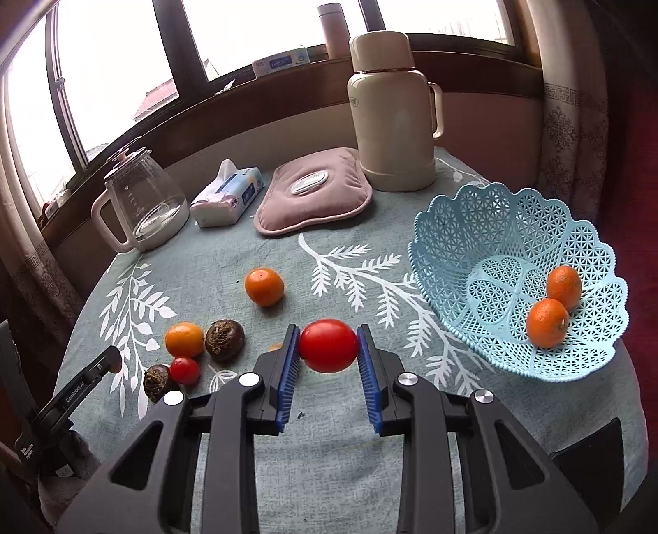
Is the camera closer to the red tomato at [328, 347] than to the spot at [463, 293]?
yes
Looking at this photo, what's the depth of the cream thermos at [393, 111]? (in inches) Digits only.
11.2
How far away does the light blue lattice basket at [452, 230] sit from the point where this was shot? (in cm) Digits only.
23.1
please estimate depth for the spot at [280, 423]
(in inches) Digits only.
2.5
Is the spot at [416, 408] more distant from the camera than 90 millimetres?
no
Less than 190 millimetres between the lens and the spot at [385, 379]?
yes
